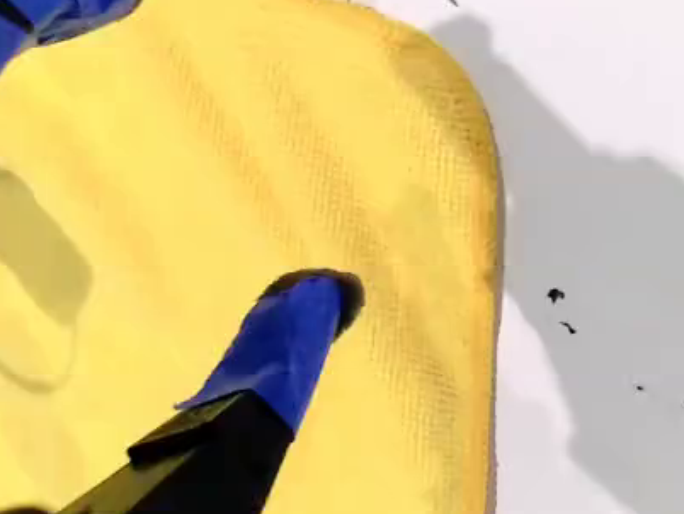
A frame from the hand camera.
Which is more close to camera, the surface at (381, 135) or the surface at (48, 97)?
the surface at (381, 135)
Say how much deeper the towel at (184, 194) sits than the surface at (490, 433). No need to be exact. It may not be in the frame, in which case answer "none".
4 centimetres
